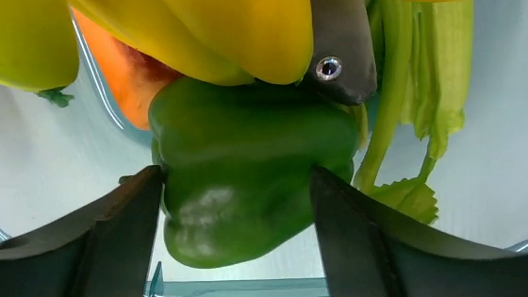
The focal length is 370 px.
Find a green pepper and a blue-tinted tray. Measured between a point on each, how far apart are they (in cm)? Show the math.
Green pepper: at (238, 150), depth ≈ 13.2 cm
Blue-tinted tray: at (20, 160), depth ≈ 24.7 cm
Difference in the image plane ≈ 14.8 cm
Depth difference = 24.7 - 13.2 = 11.5 cm
Straight-line distance = √(difference in the image plane² + depth difference²) = √(14.8² + 11.5²) = 18.7 cm
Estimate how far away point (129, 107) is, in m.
0.185
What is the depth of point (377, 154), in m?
0.184
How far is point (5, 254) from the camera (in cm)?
6.3
